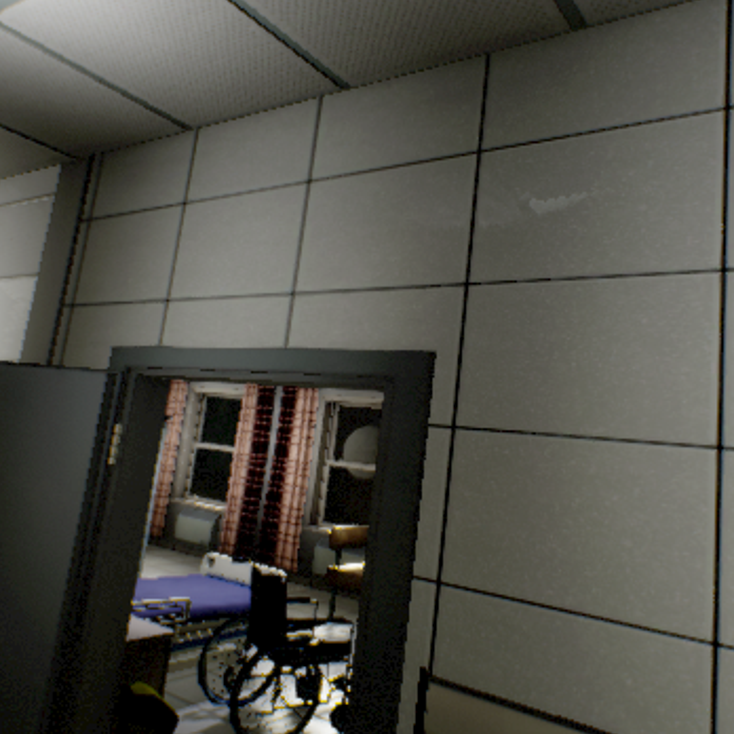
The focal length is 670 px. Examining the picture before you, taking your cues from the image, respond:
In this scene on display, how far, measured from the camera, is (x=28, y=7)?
2.51 metres

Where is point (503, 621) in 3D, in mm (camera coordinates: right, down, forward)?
(412, 749, 2027)

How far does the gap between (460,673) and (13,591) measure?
2.23 meters

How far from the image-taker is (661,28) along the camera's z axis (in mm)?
1993

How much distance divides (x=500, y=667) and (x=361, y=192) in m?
1.74

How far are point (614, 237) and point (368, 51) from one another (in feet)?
3.89

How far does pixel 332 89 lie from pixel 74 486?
2.12 metres

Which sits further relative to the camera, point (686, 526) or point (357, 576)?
point (357, 576)

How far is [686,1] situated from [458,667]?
2.16 meters

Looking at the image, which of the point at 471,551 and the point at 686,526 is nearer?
the point at 686,526

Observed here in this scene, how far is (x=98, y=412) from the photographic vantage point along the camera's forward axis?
3.27 metres

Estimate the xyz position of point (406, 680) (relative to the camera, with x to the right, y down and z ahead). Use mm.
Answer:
(134, 983, 2195)

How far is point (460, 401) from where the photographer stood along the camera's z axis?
2229 millimetres

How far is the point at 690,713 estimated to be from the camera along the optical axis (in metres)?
1.69

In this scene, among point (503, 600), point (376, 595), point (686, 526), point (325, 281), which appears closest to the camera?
point (686, 526)

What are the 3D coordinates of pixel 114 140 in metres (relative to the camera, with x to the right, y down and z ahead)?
(-1.33, -1.21, 3.64)

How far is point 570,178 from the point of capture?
6.91ft

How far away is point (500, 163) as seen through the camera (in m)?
2.28

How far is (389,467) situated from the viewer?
2.33m

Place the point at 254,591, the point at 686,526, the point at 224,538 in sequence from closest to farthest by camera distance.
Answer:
the point at 686,526 → the point at 254,591 → the point at 224,538

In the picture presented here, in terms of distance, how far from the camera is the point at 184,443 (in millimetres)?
10764

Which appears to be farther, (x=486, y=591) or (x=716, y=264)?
(x=486, y=591)

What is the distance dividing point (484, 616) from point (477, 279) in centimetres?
107
